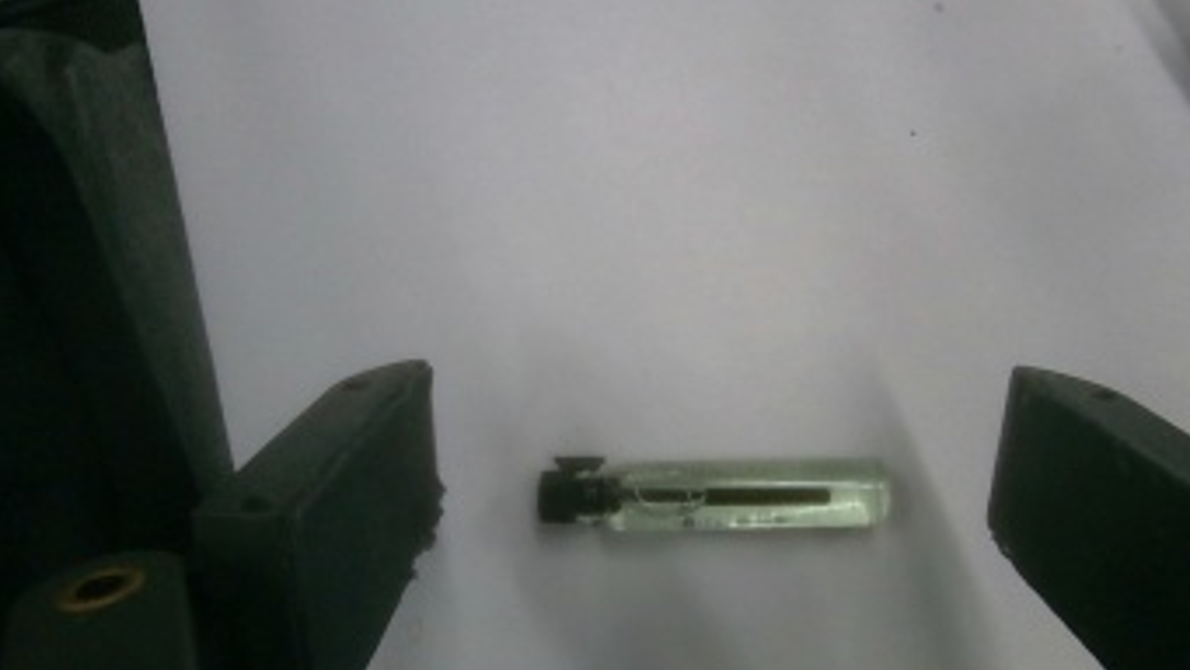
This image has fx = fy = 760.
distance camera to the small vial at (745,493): 4.5 inches
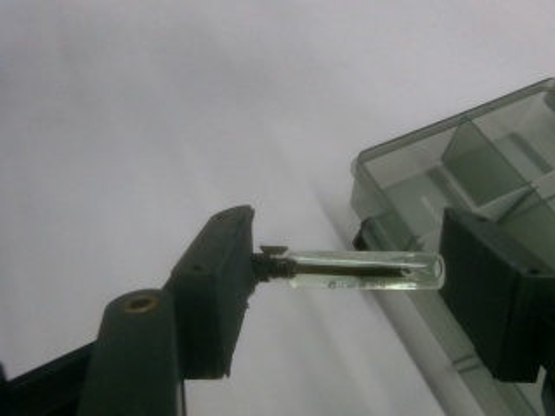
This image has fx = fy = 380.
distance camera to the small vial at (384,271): 3.5 inches
